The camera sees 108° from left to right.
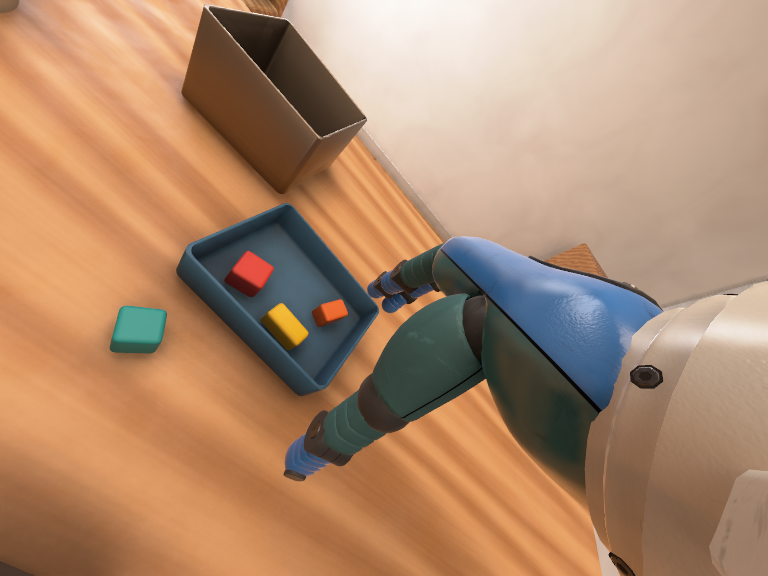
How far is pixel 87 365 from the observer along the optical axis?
0.519 ft

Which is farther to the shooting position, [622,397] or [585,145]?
[585,145]

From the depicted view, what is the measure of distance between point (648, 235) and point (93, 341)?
268.8 centimetres

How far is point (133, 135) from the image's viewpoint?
0.23 meters

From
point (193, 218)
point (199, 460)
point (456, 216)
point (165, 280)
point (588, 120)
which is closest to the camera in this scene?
point (199, 460)

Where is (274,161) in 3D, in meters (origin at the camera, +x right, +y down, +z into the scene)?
(-0.111, -0.128, 0.284)

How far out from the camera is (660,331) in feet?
0.15

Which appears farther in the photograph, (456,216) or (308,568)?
(456,216)

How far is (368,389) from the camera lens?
0.334ft

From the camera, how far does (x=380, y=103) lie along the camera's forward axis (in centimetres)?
197.6

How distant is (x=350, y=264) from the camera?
341mm

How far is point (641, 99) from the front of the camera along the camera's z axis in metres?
1.55

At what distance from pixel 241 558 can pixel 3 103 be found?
32.3 centimetres

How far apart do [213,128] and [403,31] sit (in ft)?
6.60

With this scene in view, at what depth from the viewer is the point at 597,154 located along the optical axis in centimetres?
175.6

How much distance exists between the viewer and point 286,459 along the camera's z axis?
124mm

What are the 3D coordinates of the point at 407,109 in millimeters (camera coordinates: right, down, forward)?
(163, -1236, 1945)

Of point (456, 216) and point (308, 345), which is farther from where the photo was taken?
point (456, 216)

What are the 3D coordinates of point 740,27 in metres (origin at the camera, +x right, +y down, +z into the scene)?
(1.659, -1.212, 1.307)

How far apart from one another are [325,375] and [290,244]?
5.39 inches

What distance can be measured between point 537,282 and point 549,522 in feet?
1.69

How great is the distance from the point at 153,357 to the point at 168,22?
362 millimetres

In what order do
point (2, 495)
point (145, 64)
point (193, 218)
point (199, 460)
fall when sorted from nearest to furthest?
point (2, 495)
point (199, 460)
point (193, 218)
point (145, 64)
